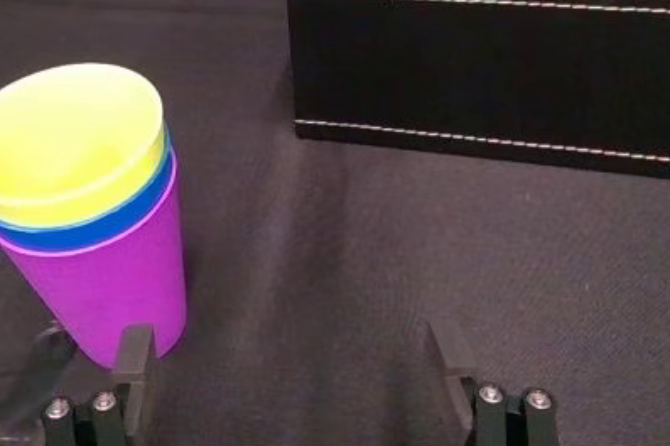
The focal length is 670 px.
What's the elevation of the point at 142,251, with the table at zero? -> Approximately 69 millimeters.
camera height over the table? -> Approximately 228 millimeters.
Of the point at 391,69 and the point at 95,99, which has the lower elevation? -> The point at 391,69.
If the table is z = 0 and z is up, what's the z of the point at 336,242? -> Approximately 0 millimeters.
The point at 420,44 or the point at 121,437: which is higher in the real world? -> The point at 121,437.
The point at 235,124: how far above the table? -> Approximately 0 millimeters.
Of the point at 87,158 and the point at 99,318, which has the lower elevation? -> The point at 99,318.
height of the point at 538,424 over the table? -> Approximately 97 millimeters.
